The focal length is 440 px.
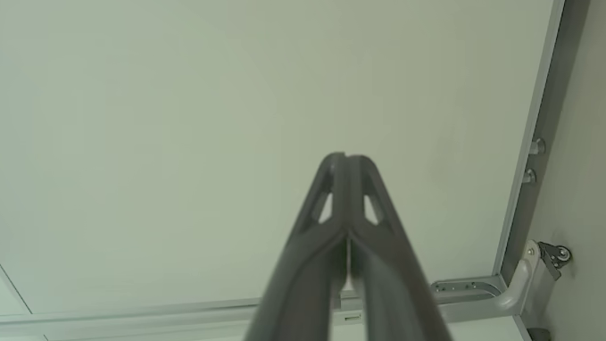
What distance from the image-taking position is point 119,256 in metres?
1.057

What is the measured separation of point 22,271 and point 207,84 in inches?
27.09

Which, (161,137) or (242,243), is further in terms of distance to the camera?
(242,243)

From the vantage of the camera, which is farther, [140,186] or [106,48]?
[140,186]

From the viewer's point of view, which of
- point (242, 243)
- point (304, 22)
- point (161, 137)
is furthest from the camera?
point (242, 243)

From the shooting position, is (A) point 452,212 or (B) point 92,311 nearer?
(A) point 452,212

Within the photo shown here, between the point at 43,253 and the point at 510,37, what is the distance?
3.619 ft

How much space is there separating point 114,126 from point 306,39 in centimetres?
40.5

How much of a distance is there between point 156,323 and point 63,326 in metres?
0.229

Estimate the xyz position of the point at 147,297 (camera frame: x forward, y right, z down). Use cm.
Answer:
(114.2, -38.8, 31.6)

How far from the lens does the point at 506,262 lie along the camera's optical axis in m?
1.101

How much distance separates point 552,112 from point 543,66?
0.152 m

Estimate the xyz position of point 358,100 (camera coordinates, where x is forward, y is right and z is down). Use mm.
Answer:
(823, 104, -132)

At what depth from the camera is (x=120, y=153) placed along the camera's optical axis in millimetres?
887

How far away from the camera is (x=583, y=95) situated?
2.579 ft

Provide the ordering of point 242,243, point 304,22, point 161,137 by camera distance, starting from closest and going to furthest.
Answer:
1. point 304,22
2. point 161,137
3. point 242,243

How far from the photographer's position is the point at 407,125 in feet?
2.806

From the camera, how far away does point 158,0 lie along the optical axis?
714 millimetres

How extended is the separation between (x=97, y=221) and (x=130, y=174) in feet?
0.522

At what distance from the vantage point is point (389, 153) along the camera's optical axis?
0.896 meters

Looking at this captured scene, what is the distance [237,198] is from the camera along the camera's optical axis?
0.958 meters

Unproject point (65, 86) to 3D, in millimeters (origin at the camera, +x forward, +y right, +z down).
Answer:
(801, -431, -153)

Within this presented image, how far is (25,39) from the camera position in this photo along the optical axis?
2.461 ft
